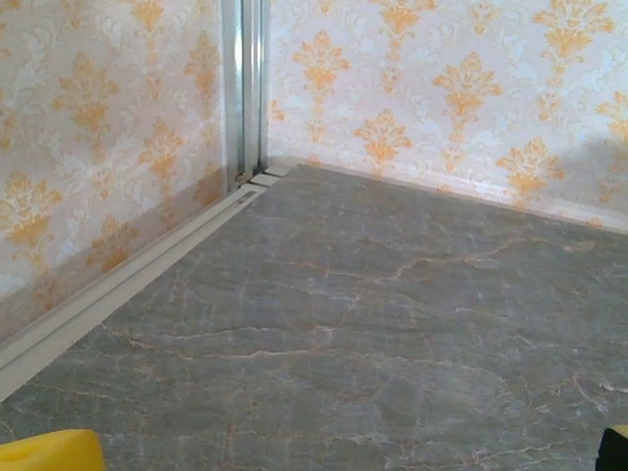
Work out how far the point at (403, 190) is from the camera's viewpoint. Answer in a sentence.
The point at (403, 190) sits about 492 millimetres away.

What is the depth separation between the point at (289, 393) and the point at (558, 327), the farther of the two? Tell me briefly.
60 millimetres farther.

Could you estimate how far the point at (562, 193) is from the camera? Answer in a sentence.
The camera is 463 millimetres from the point at (562, 193).

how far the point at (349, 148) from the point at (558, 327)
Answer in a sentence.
That's roughly 288 millimetres.

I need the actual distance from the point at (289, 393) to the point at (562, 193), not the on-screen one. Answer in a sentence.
The distance is about 339 millimetres.

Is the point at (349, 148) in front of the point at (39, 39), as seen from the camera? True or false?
false

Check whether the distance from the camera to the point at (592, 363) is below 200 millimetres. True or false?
false

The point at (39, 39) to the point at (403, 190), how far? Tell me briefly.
Best guess: 313 millimetres.

